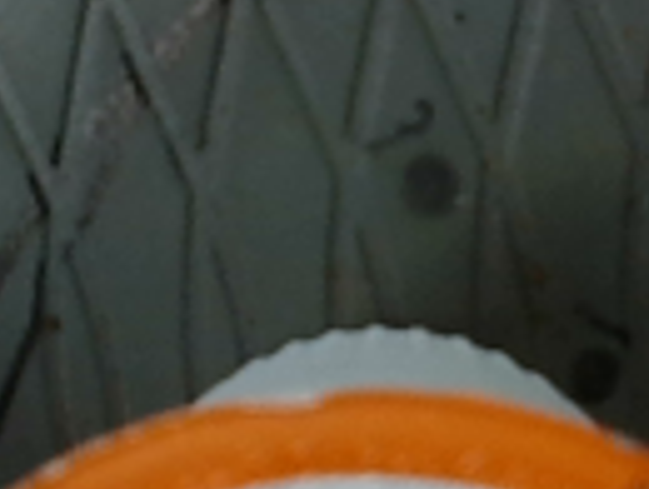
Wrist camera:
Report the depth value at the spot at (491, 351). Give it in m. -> about 0.103 m
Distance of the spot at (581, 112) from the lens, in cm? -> about 10.1 cm
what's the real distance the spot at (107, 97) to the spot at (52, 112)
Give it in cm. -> about 0.4 cm
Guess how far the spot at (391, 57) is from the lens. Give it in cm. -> about 10.1 cm
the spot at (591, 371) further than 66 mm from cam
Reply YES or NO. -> YES
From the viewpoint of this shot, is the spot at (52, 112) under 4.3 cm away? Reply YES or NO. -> NO
